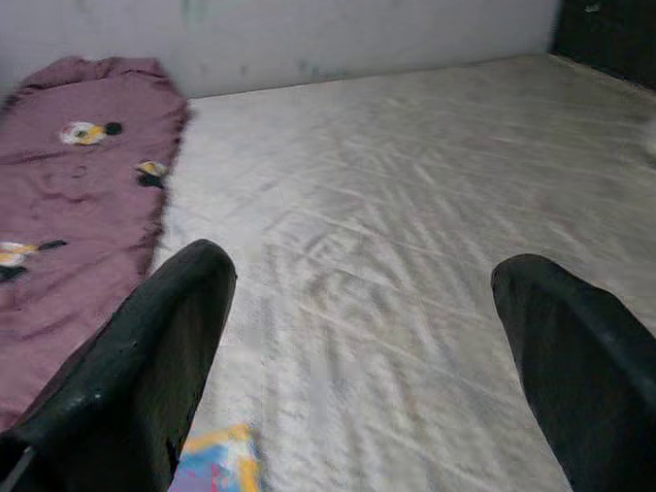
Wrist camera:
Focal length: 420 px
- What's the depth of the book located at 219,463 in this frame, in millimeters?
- approx. 416 mm
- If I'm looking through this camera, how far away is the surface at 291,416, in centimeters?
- approx. 45.6 cm
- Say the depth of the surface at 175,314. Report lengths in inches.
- approx. 2.8 in
